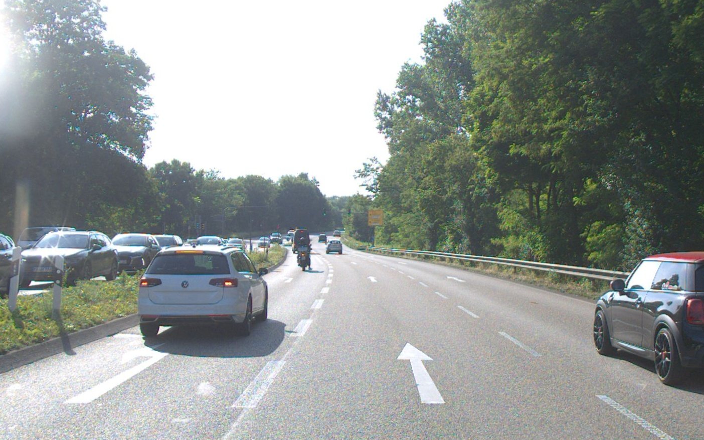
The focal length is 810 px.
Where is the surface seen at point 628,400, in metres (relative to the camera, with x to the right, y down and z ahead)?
(2.78, 1.73, 7.98)

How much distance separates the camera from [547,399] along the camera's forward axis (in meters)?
8.06

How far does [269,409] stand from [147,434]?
4.33ft

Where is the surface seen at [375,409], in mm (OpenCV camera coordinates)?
(219, 1699, 7573)

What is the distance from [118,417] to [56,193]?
2192 inches

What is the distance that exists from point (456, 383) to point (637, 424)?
8.10 ft

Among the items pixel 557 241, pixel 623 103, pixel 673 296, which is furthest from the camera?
pixel 557 241

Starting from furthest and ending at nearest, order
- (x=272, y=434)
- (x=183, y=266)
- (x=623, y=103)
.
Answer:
(x=623, y=103) > (x=183, y=266) > (x=272, y=434)

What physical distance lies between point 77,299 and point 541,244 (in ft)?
87.3

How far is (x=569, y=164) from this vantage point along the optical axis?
102ft

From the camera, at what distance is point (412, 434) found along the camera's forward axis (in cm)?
657

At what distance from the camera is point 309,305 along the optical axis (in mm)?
20276

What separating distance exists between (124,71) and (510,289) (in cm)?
4940

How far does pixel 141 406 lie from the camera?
7789mm

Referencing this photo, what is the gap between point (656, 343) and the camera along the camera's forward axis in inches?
374

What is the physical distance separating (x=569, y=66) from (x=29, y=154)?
41.4 m

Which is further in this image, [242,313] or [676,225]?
[676,225]

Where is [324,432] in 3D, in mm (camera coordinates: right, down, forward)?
(-230, 1670, 6653)

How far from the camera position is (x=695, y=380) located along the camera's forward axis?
8215mm

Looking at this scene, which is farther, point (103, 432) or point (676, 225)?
point (676, 225)

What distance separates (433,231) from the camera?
257 ft

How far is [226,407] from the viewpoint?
25.1ft

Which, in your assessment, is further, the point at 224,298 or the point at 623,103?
the point at 623,103
